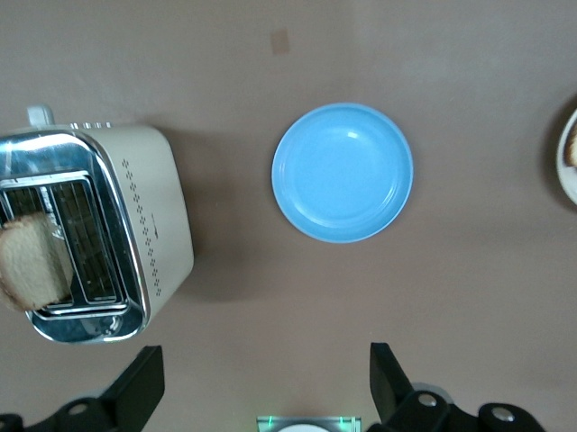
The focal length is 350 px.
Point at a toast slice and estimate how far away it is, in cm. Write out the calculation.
Pixel: (37, 272)
Edges: (36, 213), (36, 309)
Span in the image = 309 - 213 = 96 px
Actual span ≈ 10.3 cm
Distance from the camera = focal length · actual span / span in the image = 350 · 10.3 / 96 = 37.6 cm
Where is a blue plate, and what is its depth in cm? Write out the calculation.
Pixel: (343, 159)
Edges: (272, 173), (412, 173)
Span in the image = 412 - 272 = 140 px
Actual span ≈ 19.8 cm
Distance from the camera = focal length · actual span / span in the image = 350 · 19.8 / 140 = 49.5 cm
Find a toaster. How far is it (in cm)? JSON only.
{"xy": [103, 179], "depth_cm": 35.6}
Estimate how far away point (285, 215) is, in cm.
51.9
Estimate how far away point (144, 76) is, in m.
0.498
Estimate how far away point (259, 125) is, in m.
0.507
